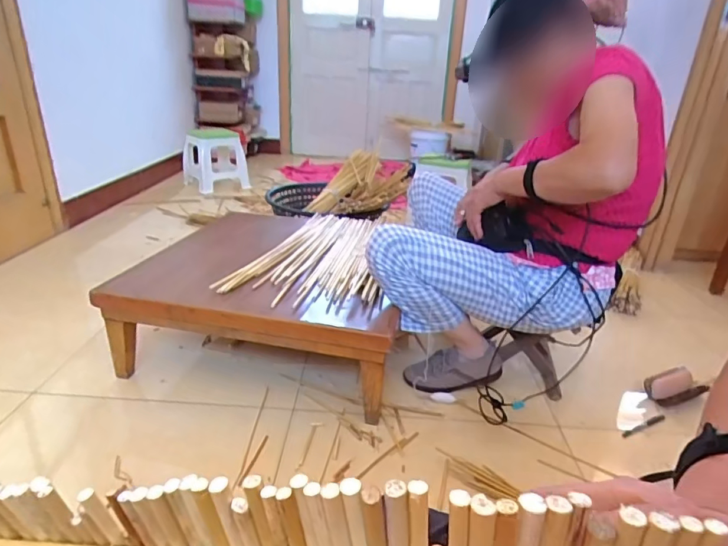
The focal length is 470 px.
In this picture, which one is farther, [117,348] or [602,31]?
[602,31]

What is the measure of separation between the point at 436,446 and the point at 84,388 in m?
0.780

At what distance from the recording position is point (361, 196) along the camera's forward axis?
63.44 inches

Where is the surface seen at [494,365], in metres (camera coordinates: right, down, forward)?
(0.304, 0.216, 1.097)

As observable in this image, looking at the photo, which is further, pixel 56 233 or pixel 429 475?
pixel 56 233

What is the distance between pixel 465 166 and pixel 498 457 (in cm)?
163.2

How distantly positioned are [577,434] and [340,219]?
0.893 meters

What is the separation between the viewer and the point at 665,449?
0.954 metres

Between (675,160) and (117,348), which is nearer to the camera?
(117,348)

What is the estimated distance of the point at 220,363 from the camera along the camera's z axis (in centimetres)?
116.4

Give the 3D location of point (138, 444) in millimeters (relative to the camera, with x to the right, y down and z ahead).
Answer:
(-439, 334, 914)

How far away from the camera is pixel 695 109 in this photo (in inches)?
63.90

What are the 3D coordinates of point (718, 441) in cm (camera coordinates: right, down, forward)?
(21.3, 10.1, 28.1)

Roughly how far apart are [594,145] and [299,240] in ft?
2.534

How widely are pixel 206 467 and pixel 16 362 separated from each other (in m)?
0.639

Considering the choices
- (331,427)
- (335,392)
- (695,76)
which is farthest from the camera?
(695,76)

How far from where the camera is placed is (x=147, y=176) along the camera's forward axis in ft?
8.421

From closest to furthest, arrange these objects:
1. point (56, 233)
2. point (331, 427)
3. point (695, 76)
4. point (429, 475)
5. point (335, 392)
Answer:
point (429, 475)
point (331, 427)
point (335, 392)
point (695, 76)
point (56, 233)

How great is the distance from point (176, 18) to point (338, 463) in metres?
2.072

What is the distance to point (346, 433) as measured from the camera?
0.966m

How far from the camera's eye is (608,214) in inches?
36.33

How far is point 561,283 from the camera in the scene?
0.933 m

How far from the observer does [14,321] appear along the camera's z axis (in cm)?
130.7
